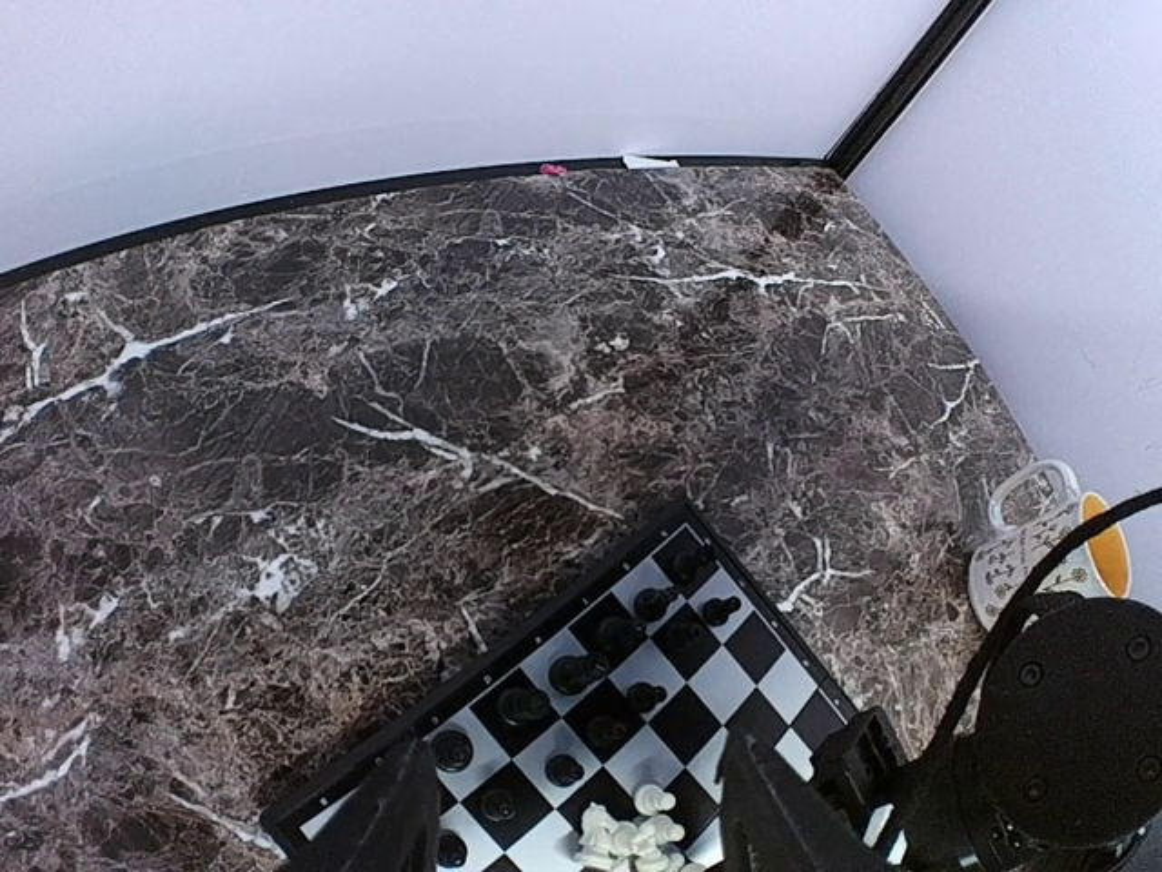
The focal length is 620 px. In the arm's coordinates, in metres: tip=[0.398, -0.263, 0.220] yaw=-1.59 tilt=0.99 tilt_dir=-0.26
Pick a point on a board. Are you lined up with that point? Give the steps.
Board: pixel (748, 676)
Spot straight below the gripper: (426, 767)
Offset right in the image ~ 0.169 m
Offset up in the image ~ 0.047 m
Image right, in the arm's axes = (cos(yaw), sin(yaw)) = (cos(-1.59), sin(-1.59)) = (-0.019, -1.000)
Image up, in the arm's axes = (-sin(yaw), cos(yaw)) = (1.000, -0.019)
Move = offset right * image right + offset up * image up = 0.169 * (-0.019, -1.000) + 0.047 * (1.000, -0.019) = (0.044, -0.170) m
Target = tip + move = (0.398, -0.263) + (0.044, -0.170) = (0.442, -0.433) m
Length of the move = sqrt(0.044**2 + (-0.170)**2) = 0.176 m
Lined up (within 0.02 m)? 0.176 >= 0.02, so no
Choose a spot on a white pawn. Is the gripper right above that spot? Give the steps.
White pawn: pixel (650, 800)
Spot straight below the gripper: (426, 767)
Offset right in the image ~ 0.103 m
Offset up in the image ~ -0.015 m
Image right, in the arm's axes = (cos(yaw), sin(yaw)) = (cos(-1.59), sin(-1.59)) = (-0.019, -1.000)
Image up, in the arm's axes = (-sin(yaw), cos(yaw)) = (1.000, -0.019)
Move = offset right * image right + offset up * image up = 0.103 * (-0.019, -1.000) + (-0.015) * (1.000, -0.019) = (-0.017, -0.103) m
Target = tip + move = (0.398, -0.263) + (-0.017, -0.103) = (0.381, -0.366) m
Length of the move = sqrt((-0.017)**2 + (-0.103)**2) = 0.104 m
Lined up (within 0.02 m)? 0.104 >= 0.02, so no
